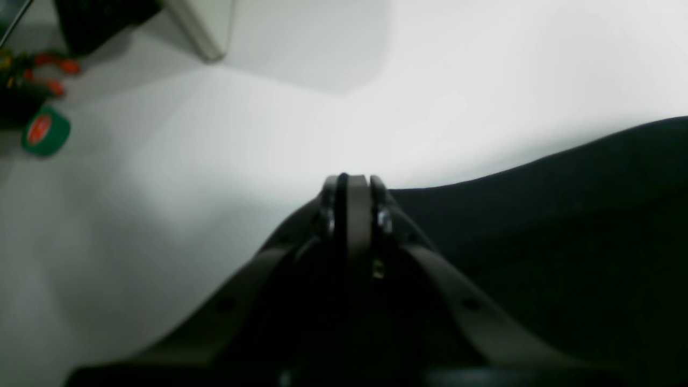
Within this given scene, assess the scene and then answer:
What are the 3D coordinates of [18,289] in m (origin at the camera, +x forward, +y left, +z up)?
(0.266, 0.310, -0.087)

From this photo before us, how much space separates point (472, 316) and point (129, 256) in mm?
292

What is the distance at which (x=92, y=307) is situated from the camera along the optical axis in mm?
246

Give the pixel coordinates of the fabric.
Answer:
[564, 225]

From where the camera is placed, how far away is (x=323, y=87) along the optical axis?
26.3 cm

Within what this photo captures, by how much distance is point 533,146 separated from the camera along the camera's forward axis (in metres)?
0.210

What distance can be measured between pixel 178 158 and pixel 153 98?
0.086 metres

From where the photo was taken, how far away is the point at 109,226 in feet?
0.875

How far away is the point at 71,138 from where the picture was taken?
31.1 cm

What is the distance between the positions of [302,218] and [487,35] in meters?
0.245

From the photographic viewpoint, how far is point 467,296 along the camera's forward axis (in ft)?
0.212

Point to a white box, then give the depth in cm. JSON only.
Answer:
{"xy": [204, 32], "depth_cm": 27.3}

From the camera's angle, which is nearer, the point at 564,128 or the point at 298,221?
the point at 298,221

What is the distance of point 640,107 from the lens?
8.15 inches

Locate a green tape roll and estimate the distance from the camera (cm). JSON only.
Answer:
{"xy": [45, 131], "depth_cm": 30.2}

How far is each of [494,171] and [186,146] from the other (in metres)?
0.268

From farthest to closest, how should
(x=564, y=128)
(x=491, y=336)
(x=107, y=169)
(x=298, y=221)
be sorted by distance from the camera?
(x=107, y=169)
(x=564, y=128)
(x=298, y=221)
(x=491, y=336)

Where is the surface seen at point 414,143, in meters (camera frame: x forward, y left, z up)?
(0.230, -0.050, 0.042)

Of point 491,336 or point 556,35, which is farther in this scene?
point 556,35

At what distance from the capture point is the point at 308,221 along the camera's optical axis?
94mm
